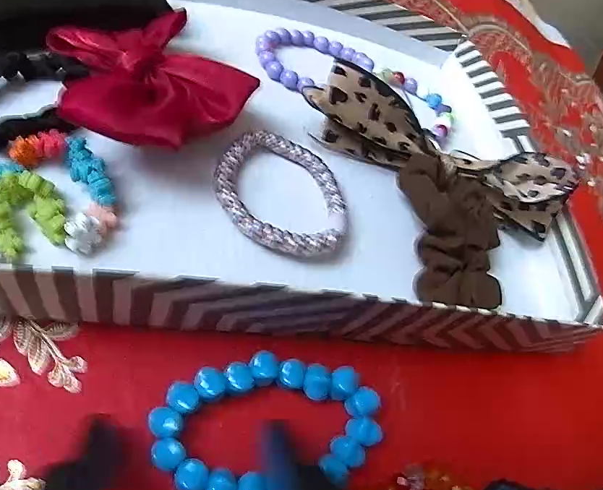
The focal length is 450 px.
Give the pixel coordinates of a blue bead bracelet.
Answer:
[264,431]

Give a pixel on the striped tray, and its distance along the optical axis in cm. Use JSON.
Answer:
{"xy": [191, 301], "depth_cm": 11.4}

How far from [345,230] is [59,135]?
0.117 m

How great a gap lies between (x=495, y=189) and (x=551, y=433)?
11.9 centimetres

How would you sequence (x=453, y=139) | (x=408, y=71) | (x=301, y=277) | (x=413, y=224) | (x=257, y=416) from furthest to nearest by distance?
(x=408, y=71) > (x=453, y=139) > (x=413, y=224) > (x=301, y=277) > (x=257, y=416)

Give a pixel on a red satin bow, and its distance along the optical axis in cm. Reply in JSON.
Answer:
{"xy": [155, 84], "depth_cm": 16.3}

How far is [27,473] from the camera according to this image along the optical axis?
9.5 centimetres

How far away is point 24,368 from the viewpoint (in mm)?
111

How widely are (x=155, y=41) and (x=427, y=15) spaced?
0.261 m

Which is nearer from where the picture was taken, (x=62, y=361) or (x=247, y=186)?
(x=62, y=361)

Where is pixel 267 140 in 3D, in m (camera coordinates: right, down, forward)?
(-0.013, -0.045, 0.190)

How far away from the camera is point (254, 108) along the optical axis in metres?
0.205

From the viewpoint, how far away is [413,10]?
13.13 inches

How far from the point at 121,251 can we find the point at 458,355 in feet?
0.449

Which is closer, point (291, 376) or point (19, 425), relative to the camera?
point (19, 425)

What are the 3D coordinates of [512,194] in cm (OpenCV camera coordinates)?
(10.6, -2.9, 20.3)

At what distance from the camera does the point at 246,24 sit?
25.1cm

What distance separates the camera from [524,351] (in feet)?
0.613

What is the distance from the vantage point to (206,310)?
12.0cm

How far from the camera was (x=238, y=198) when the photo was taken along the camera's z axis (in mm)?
167
